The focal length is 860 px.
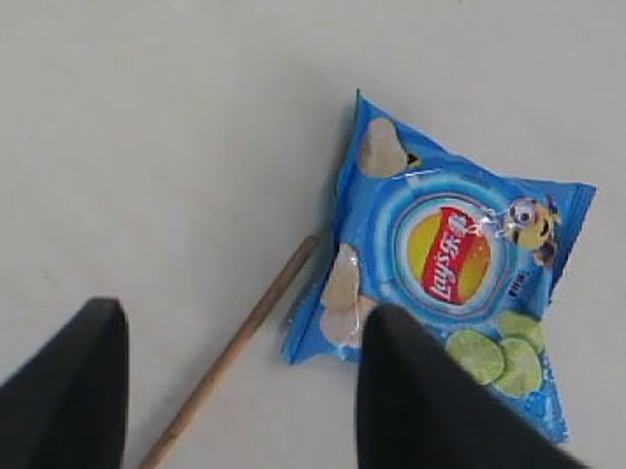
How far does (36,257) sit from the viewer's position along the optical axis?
332mm

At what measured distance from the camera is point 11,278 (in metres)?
0.325

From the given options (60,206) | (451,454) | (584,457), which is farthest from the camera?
(584,457)

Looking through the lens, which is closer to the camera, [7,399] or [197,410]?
[7,399]

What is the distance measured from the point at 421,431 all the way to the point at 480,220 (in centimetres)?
31.3

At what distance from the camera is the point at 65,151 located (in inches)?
13.50

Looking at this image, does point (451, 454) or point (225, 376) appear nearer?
point (451, 454)

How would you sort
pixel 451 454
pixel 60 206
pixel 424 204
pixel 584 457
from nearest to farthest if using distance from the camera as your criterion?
pixel 451 454 → pixel 60 206 → pixel 424 204 → pixel 584 457

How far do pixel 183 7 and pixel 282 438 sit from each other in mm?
193

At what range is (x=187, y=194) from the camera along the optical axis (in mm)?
370

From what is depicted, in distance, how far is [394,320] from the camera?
0.116 meters

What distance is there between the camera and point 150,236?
35.9cm

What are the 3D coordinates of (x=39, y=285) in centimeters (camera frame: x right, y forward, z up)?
(-10.6, 33.1, -2.0)

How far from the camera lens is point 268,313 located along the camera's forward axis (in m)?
0.383

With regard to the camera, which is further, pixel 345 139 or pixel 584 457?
pixel 584 457

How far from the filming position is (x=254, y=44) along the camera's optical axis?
0.399 meters

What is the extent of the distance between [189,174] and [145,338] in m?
0.072

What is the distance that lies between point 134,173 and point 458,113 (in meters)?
0.186

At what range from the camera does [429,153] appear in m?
0.396

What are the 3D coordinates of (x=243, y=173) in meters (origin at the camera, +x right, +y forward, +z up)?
(-0.031, 0.387, 0.027)

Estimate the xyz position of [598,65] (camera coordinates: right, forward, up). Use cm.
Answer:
(16.7, 52.4, 10.0)

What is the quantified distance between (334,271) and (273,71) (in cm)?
10.0
